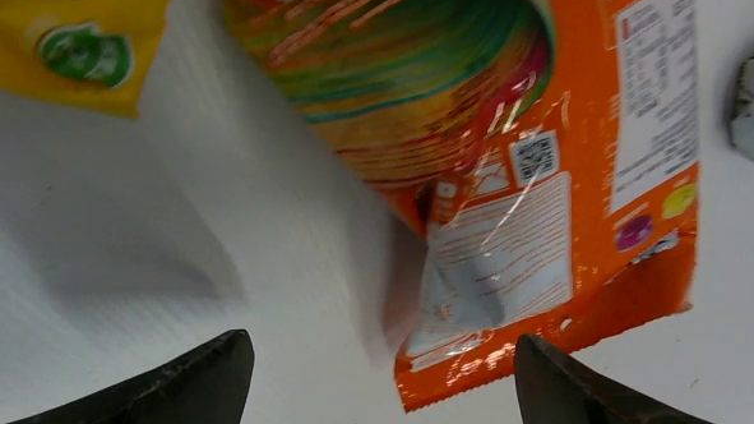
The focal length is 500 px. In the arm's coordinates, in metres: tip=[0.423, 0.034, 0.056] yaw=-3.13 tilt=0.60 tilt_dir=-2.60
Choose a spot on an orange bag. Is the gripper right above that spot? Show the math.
Orange bag: at (523, 129)
Spot straight below the gripper: (333, 287)
Offset right in the picture ~ 0.037 m
Offset up in the picture ~ 0.061 m
Picture right, in the arm's axes = (cos(yaw), sin(yaw)) = (cos(-3.13), sin(-3.13)) = (-1.000, -0.012)
Picture up, in the arm's axes = (-sin(yaw), cos(yaw)) = (0.012, -1.000)
Move = offset right * picture right + offset up * picture up = 0.037 * (-1.000, -0.012) + 0.061 * (0.012, -1.000) = (-0.036, -0.061) m
Target = tip + move = (0.423, 0.034) + (-0.036, -0.061) = (0.387, -0.027) m
Length of the move = sqrt((-0.036)**2 + (-0.061)**2) = 0.071 m
Lined up (within 0.02 m)? 0.071 >= 0.02, so no
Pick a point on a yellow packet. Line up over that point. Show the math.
Yellow packet: at (81, 36)
Spot straight below the gripper: (333, 287)
Offset right in the picture ~ -0.052 m
Offset up in the picture ~ 0.085 m
Picture right, in the arm's axes = (cos(yaw), sin(yaw)) = (cos(-3.13), sin(-3.13)) = (-1.000, -0.012)
Picture up, in the arm's axes = (-sin(yaw), cos(yaw)) = (0.012, -1.000)
Move = offset right * picture right + offset up * picture up = -0.052 * (-1.000, -0.012) + 0.085 * (0.012, -1.000) = (0.053, -0.084) m
Target = tip + move = (0.423, 0.034) + (0.053, -0.084) = (0.476, -0.050) m
Length of the move = sqrt(0.053**2 + (-0.084)**2) = 0.099 m
Lined up before the move (within 0.02 m)? 0.099 >= 0.02, so no
